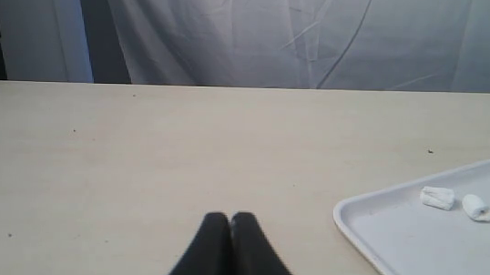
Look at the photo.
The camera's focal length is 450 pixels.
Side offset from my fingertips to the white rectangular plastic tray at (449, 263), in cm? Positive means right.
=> 17.9
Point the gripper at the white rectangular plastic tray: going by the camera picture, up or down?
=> down
